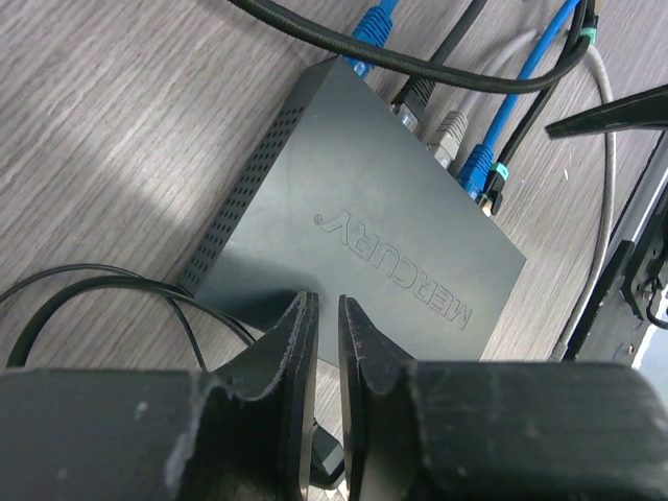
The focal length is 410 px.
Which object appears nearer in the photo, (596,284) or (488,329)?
(488,329)

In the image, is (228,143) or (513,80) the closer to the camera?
(228,143)

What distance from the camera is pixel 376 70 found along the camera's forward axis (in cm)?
18.6

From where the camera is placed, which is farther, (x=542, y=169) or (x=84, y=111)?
(x=542, y=169)

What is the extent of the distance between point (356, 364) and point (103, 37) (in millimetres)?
126

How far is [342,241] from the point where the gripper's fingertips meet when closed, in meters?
0.026

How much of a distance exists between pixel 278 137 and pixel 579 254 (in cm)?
28.0

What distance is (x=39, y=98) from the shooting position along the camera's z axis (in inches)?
4.72

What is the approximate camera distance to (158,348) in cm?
15.1

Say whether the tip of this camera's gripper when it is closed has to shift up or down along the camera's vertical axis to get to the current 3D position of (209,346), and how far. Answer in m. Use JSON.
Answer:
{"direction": "down", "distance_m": 0.019}

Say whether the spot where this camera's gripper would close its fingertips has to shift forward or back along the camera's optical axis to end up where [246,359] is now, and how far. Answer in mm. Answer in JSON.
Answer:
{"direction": "back", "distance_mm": 63}

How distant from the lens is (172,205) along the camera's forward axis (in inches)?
5.74

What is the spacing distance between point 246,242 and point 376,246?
5.6 cm

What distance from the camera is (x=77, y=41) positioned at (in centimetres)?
12.3

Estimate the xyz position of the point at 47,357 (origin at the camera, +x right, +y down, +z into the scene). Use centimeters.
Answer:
(-9.3, 3.4, 13.1)

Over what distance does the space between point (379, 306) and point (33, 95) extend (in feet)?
0.460

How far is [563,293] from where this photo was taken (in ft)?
1.043

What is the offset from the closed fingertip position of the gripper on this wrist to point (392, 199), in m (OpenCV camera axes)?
(0.027, -0.040, 0.021)

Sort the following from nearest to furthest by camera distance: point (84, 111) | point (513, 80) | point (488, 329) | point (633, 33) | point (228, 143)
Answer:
point (84, 111)
point (228, 143)
point (513, 80)
point (488, 329)
point (633, 33)

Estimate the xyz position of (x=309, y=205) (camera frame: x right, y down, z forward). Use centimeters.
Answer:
(-0.9, -1.7, 14.9)

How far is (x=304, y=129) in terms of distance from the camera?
0.469 ft

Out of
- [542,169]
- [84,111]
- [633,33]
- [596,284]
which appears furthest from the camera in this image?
[596,284]

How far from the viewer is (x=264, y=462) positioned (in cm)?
5.5

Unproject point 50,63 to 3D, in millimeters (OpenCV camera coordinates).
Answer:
(-84, -56, 120)

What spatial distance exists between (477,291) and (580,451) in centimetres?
19.1

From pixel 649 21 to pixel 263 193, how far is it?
37.3cm

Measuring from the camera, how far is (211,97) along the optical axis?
147mm
